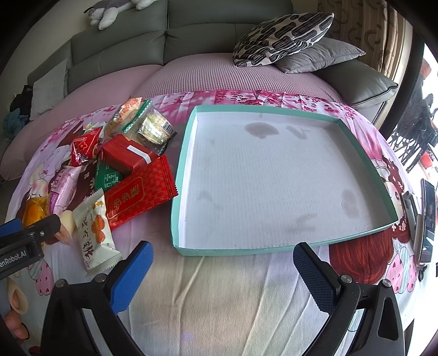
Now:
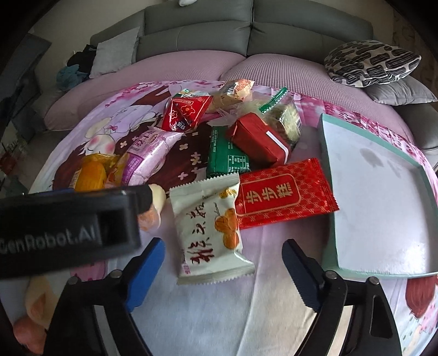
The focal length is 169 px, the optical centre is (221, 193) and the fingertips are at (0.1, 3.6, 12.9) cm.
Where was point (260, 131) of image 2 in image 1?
[120, 149]
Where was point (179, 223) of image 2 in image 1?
[79, 233]
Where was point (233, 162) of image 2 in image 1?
[107, 179]
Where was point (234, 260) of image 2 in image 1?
[105, 250]
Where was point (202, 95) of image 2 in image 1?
[99, 126]
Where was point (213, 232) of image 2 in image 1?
[91, 234]
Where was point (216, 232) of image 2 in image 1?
[92, 233]
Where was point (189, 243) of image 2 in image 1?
[83, 245]
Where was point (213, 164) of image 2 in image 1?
[96, 185]
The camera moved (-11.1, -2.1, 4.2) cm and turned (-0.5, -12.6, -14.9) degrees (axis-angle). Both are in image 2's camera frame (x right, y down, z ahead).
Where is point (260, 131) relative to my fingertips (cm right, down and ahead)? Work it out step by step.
Same point in image 1: (120, 149)
Lens distortion: too large to triangulate
Depth by eye: about 16.8 cm
Right of the camera: about 4.1 cm
Down from the camera: about -6.5 cm
Offset = (right, down, depth) - fingertips = (4.1, -6.5, 16.8) - (0.1, 3.6, 12.9) = (4.0, -10.1, 3.9) cm
Is that point where the fingertips would close? no
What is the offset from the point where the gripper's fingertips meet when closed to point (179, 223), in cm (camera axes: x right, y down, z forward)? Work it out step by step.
Same point in image 1: (79, 233)
Lens distortion: too large to triangulate
Depth by eye: about 14.1 cm
Right of the camera = (x - centre x) * depth / focal length = (179 - 221) * 14.1 / 169 = -3.5 cm
Down from the camera = (y - centre y) * depth / focal length = (223 - 193) * 14.1 / 169 = 2.5 cm
Offset = (right, down, depth) - fingertips = (-3.5, 2.5, 14.1) - (0.1, 3.6, 12.9) = (-3.6, -1.1, 1.2) cm
Is that point where the fingertips would close? maybe
